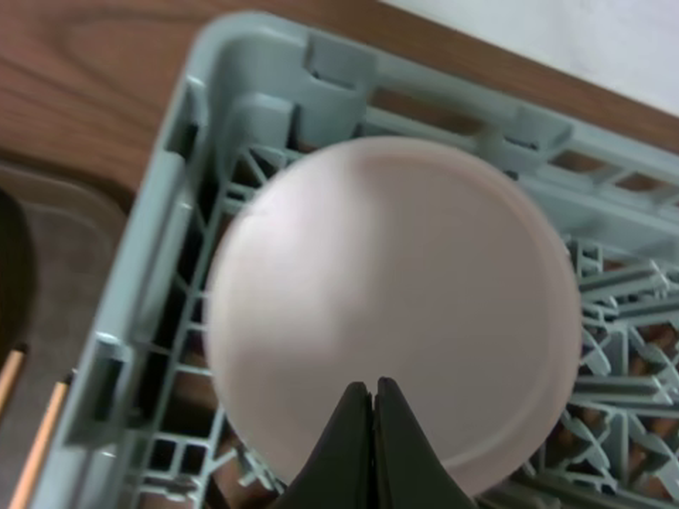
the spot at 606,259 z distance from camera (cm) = 29.4
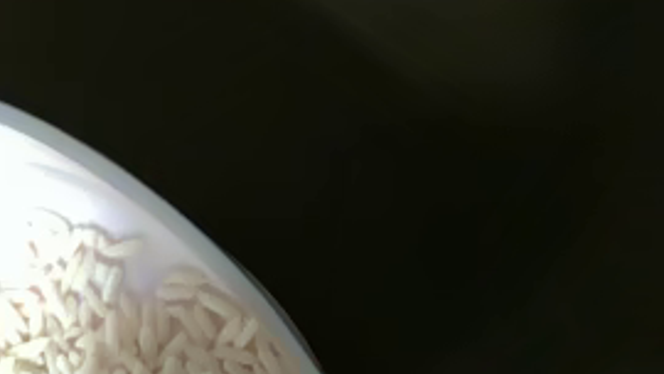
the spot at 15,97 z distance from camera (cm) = 12.2
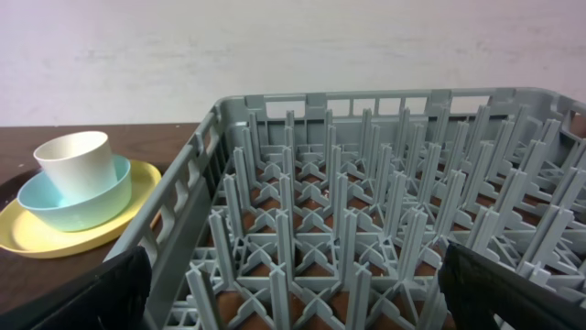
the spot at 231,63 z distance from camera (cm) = 57.0
